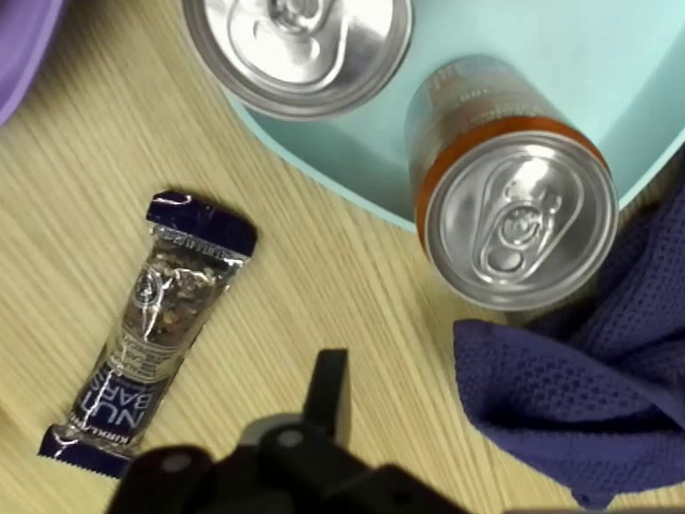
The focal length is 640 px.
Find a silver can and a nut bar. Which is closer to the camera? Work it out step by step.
Silver can: at (300, 46), depth ≈ 15.4 cm
Nut bar: at (202, 251), depth ≈ 27.8 cm
Depths: 15.4 < 27.8
Answer: silver can
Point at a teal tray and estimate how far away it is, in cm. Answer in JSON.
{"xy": [629, 52], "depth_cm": 26.0}
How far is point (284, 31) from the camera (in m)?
0.153
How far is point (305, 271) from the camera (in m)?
0.301
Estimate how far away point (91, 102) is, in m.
0.262
